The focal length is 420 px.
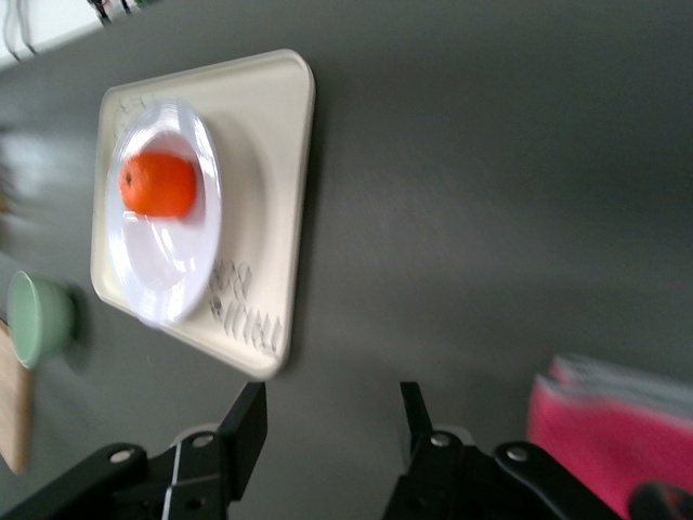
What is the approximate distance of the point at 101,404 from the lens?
582 millimetres

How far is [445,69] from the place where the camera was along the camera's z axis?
259mm

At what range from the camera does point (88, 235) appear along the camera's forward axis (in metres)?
0.604

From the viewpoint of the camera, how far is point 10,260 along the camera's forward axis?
2.771 feet

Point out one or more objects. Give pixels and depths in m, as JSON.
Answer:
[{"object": "orange", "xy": [158, 183], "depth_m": 0.385}, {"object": "cream bear tray", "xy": [271, 141], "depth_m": 0.356}, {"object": "pale lavender plate", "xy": [162, 271], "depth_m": 0.469}, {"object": "pink block", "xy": [606, 433], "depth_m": 0.192}]

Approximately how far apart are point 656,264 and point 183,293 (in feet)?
1.291

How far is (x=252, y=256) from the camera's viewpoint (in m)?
0.369

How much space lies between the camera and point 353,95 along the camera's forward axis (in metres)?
0.303

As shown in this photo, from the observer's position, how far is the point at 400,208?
0.280m

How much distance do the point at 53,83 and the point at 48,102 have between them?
37 mm

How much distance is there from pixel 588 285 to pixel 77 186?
0.690 metres

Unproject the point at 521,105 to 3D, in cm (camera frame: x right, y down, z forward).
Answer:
(9.5, -8.7, 23.2)

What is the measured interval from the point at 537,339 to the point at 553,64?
14.8cm

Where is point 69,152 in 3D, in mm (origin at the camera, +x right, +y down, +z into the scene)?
(-438, -171, 649)

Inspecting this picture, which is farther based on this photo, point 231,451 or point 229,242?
point 229,242

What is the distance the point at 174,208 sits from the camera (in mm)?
410

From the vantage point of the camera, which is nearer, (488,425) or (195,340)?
(488,425)

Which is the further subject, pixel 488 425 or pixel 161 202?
pixel 161 202
